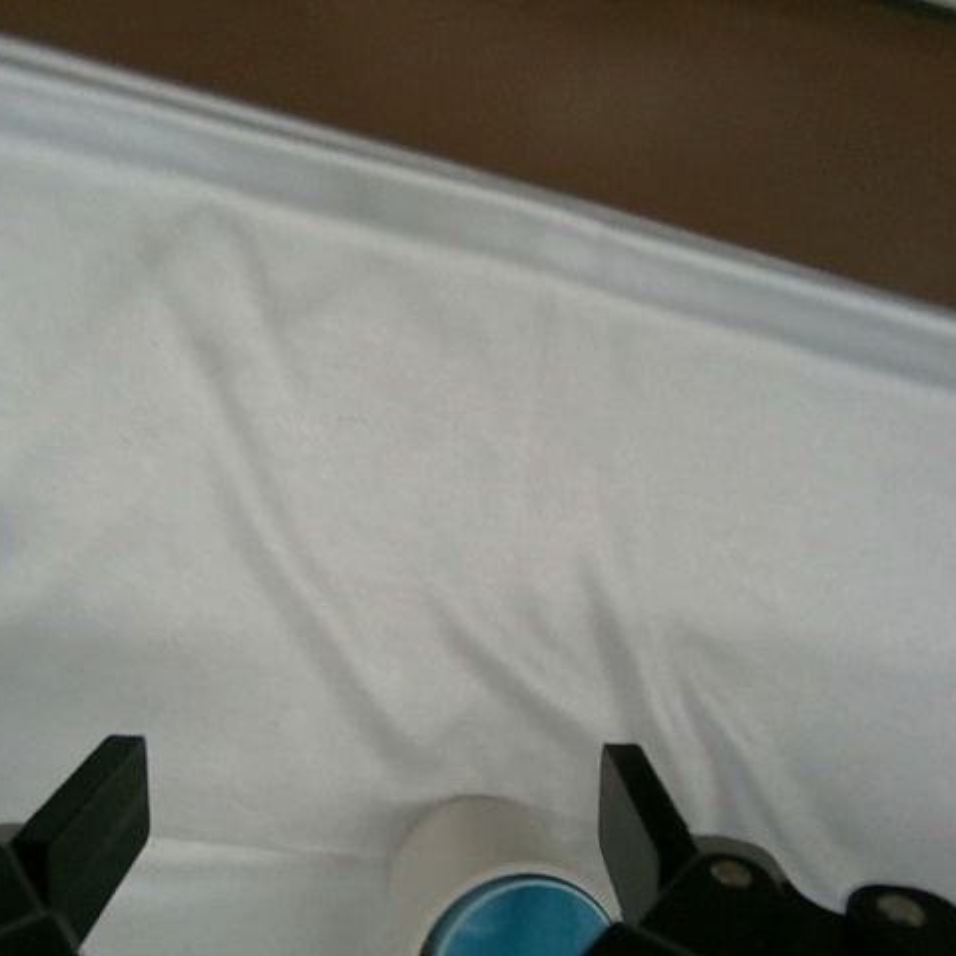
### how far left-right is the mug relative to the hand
29 millimeters to the right

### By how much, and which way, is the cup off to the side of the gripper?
48 millimeters to the right

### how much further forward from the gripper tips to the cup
around 123 millimeters

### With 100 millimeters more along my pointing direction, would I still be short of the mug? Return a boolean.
true

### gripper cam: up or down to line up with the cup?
down

